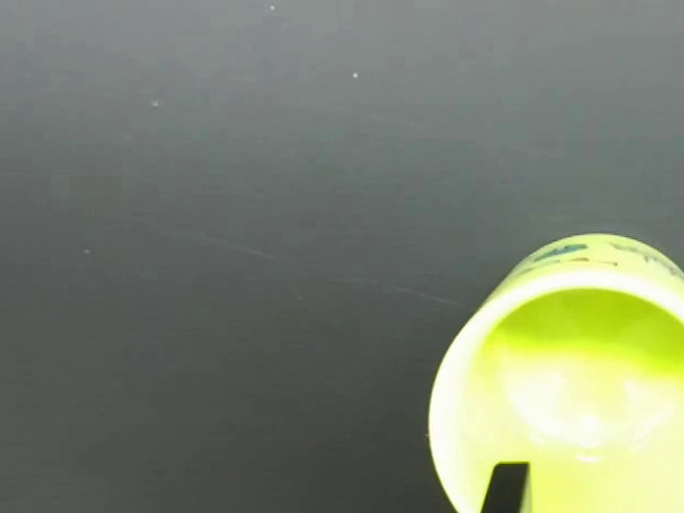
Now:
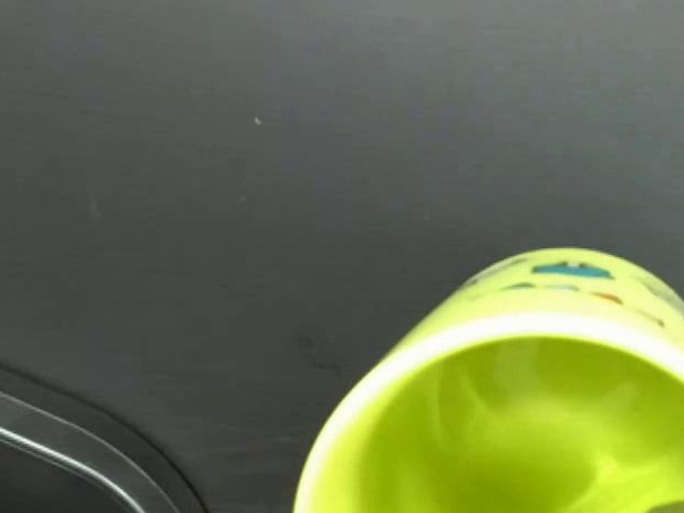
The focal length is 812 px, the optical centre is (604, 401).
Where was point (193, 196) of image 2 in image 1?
[389, 506]
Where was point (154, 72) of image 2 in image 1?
[339, 426]
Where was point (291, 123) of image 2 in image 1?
hidden
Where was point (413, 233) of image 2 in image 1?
hidden
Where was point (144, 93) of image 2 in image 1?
[334, 443]
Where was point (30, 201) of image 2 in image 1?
out of view
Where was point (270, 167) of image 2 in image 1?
hidden
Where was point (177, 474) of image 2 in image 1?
out of view
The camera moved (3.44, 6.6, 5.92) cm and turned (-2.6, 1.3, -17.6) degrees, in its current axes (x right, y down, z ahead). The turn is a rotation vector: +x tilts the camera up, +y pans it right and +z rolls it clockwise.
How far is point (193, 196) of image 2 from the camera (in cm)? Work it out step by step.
In image 1: (389, 506)
Lens distortion: small
Without the rotation = (389, 506) rotated by (2.6, -1.3, 17.6) degrees = (354, 397)
Disparity in y = 397 - 196 = 201 px
Pixels from centre = 397 - 401 = -4 px
Depth = (focal length · move down - pixels from centre · move ahead) / disparity = (812 · 6.6 - (-4) · 5.92) / 201 = (5359.2 - (-23.68)) / 201 = 5382.88 / 201 = 26.8 cm
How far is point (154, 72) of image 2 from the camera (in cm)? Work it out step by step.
In image 1: (339, 426)
Lens distortion: small
Without the rotation = (339, 426) rotated by (2.6, -1.3, 17.6) degrees = (329, 305)
Disparity in y = 305 - 72 = 233 px
Pixels from centre = 305 - 401 = -96 px
Depth = (focal length · move down - pixels from centre · move ahead) / disparity = (812 · 6.6 - (-96) · 5.92) / 233 = (5359.2 - (-568.32)) / 233 = 5927.52 / 233 = 25.4 cm
